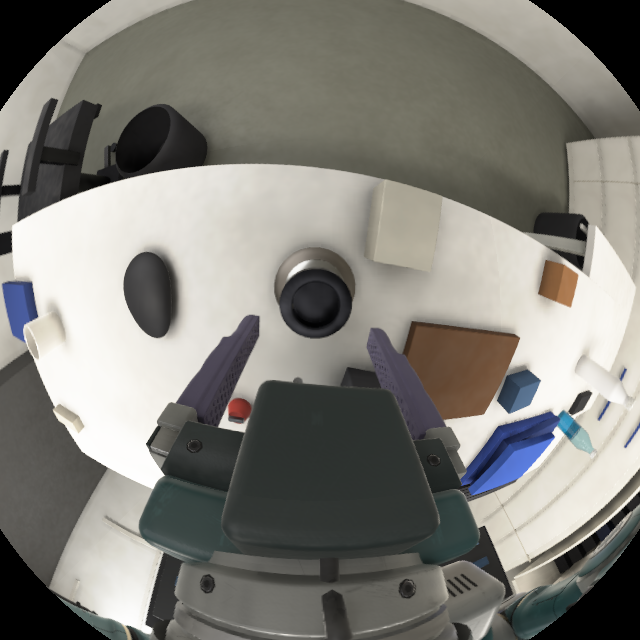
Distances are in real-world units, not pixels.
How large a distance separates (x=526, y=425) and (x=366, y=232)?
0.666 meters

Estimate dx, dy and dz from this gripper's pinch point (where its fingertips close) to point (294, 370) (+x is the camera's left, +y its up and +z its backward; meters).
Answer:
(0.033, -0.065, -0.161)

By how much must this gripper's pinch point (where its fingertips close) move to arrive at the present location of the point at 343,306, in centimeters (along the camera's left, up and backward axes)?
(-2.6, 2.1, -4.3)

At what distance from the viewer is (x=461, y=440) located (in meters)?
0.423

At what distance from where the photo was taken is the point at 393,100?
2.358 ft

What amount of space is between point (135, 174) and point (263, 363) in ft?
2.923

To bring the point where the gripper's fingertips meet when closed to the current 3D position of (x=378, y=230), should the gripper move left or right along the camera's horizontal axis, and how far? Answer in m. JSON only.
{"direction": "right", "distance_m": 0.064}

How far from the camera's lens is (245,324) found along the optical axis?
14.5 cm

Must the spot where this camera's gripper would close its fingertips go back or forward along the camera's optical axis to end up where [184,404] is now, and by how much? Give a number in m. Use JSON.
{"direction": "back", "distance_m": 0.095}

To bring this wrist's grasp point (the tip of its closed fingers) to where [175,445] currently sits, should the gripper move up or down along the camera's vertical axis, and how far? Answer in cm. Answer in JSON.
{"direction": "down", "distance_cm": 2.5}

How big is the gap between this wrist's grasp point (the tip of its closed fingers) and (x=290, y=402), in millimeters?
126

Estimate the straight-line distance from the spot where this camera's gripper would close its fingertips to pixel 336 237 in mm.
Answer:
148

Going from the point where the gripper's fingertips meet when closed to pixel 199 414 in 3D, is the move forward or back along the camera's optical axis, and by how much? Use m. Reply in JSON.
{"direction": "back", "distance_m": 0.097}

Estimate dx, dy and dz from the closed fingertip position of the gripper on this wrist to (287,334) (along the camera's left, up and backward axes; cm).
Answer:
(4.0, -1.1, -14.0)

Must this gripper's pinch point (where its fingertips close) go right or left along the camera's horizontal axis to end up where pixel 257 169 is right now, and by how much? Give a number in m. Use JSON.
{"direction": "left", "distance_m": 0.072}

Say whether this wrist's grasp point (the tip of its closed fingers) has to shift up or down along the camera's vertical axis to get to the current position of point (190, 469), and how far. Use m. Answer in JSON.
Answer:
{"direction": "down", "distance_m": 0.028}

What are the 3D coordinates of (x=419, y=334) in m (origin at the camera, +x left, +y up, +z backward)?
(-0.136, -0.020, -0.294)

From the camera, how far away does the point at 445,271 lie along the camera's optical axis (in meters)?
0.284

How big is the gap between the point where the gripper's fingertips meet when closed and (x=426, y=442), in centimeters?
11.9

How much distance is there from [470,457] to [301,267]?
65.4cm
